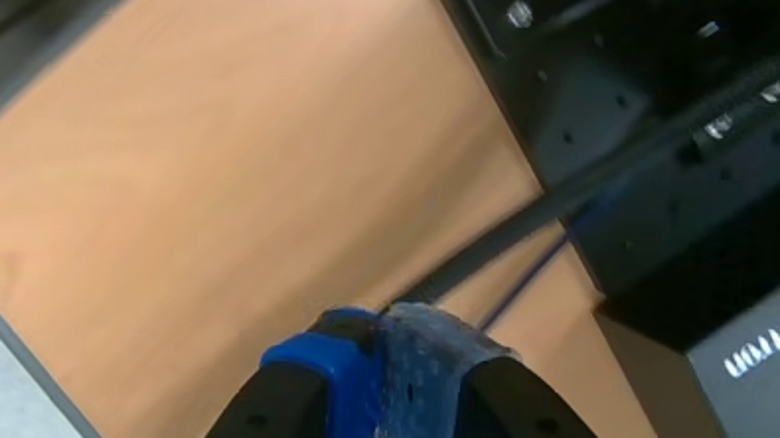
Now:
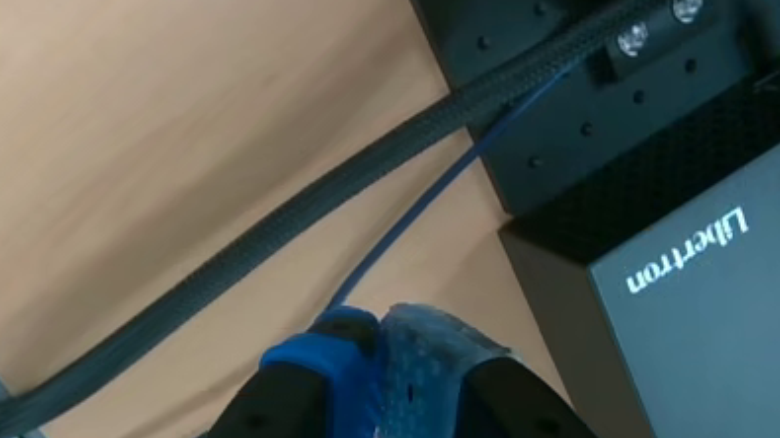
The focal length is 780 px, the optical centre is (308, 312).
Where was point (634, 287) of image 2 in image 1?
[735, 371]
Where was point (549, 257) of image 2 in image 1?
[646, 342]
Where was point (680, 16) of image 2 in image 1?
[765, 97]
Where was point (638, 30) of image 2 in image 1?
[723, 114]
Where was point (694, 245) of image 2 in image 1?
out of view
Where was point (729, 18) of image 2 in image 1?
out of view
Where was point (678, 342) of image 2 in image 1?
out of view
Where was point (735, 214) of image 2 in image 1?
out of view
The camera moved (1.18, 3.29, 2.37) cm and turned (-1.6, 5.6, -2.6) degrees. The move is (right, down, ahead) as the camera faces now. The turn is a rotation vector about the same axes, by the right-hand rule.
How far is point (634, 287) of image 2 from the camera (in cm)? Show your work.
In image 1: (735, 371)
Lens distortion: small
Without the rotation = (735, 371) rotated by (1.6, -5.6, 2.6) degrees = (638, 364)
Shift in y = 364 - 287 = 77 px
Pixels from centre = 364 - 312 = 52 px
Depth = (focal length · move down - pixels from centre · move ahead) / shift = (780 · 3.29 - 52 · 2.37) / 77 = (2566.2 - 123.24) / 77 = 2442.96 / 77 = 31.7 cm
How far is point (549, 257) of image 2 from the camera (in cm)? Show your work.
In image 1: (646, 342)
Lens distortion: small
Without the rotation = (646, 342) rotated by (1.6, -5.6, 2.6) degrees = (557, 333)
Shift in y = 333 - 257 = 76 px
Pixels from centre = 333 - 312 = 21 px
Depth = (focal length · move down - pixels from centre · move ahead) / shift = (780 · 3.29 - 21 · 2.37) / 76 = (2566.2 - 49.77) / 76 = 2516.43 / 76 = 33.1 cm
